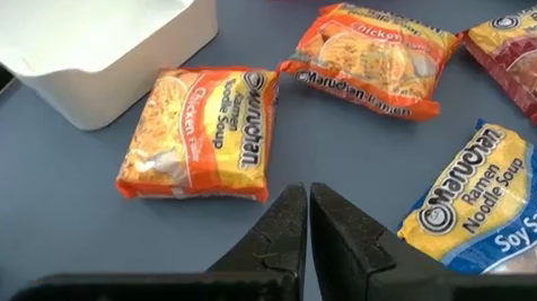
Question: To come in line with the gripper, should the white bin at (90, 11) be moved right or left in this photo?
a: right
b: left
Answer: a: right

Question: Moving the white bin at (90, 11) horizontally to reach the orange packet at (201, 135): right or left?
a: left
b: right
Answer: b: right

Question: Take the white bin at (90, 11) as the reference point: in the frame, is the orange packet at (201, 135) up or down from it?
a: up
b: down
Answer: b: down

